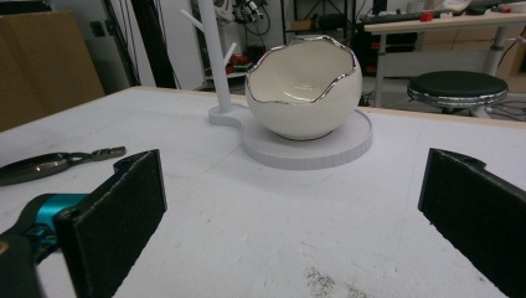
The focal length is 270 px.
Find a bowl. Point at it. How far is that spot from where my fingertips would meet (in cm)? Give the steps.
Where the fingertips would meet: pixel (283, 164), depth ≈ 11.2 cm
Bowl: pixel (304, 77), depth ≈ 34.8 cm
Ahead = object depth - fingertip depth = 34.8 - 11.2 = 23.6 cm
Right of the fingertips ≈ 4.5 cm
Down from the fingertips ≈ -9.8 cm
Total distance = √(ahead² + right² + down²) = √(23.6² + 4.5² + (-9.8)²) = 25.9 cm
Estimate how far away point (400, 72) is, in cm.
166.3
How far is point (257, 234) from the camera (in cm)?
21.8
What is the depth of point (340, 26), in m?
2.722
